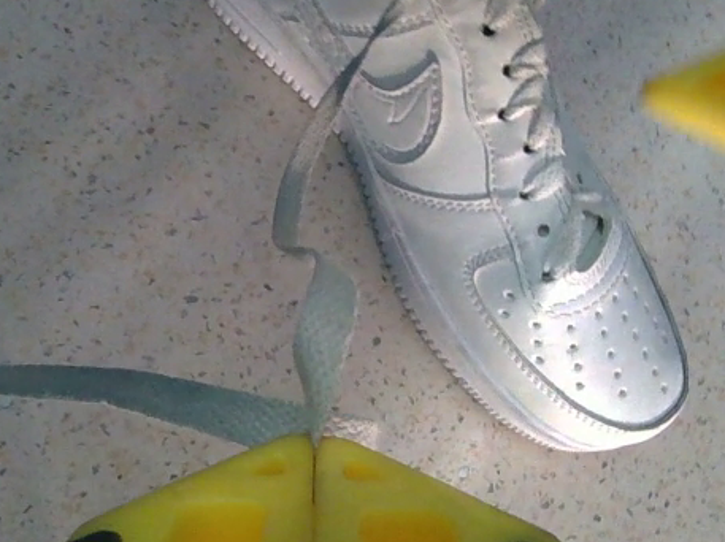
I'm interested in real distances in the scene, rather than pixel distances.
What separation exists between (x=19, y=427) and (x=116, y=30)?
15.2 cm

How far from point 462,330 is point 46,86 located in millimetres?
178

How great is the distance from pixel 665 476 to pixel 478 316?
0.453ft

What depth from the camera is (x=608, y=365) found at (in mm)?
214

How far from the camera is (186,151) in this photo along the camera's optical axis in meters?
0.234

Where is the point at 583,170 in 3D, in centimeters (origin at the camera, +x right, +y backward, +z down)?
(7.4, -21.5, -3.4)

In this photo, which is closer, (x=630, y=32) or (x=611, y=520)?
(x=611, y=520)

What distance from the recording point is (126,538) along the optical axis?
0.063 meters

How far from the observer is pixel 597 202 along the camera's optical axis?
0.208 m

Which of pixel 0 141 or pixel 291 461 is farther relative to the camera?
pixel 0 141

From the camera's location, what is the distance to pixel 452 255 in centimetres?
21.0

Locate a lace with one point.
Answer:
[322, 328]

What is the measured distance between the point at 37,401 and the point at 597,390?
0.191 m

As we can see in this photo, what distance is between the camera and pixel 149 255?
224mm

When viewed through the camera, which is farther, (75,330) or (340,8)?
(75,330)

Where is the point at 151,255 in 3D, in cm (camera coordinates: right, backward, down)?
(-7.9, -22.4, -0.6)

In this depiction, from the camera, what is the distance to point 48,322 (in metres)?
0.209

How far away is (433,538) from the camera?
7.3 centimetres
